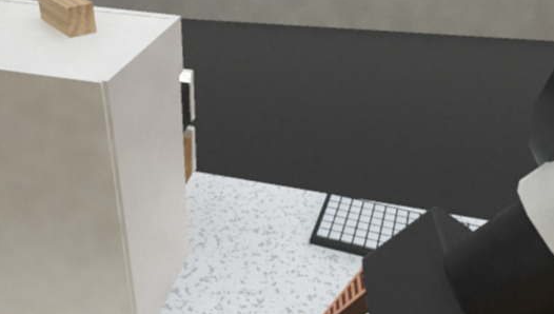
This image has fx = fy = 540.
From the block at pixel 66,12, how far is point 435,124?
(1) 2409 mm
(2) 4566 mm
(1)
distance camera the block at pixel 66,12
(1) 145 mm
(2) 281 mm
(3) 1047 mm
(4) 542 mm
(4)
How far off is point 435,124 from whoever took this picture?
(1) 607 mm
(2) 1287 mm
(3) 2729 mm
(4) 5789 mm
(3)
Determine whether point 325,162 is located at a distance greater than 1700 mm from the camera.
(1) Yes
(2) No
(1)
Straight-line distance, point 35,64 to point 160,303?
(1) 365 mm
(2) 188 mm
(1)
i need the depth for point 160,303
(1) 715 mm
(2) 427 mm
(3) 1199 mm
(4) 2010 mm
(1)
